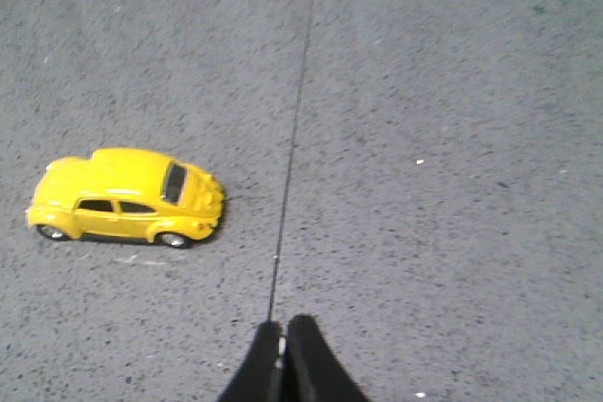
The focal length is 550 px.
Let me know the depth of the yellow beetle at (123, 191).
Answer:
I'd say 28.8 cm.
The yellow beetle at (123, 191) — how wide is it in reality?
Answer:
Looks like 4.8 cm.
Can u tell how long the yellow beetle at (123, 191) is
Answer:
Approximately 10.3 cm.
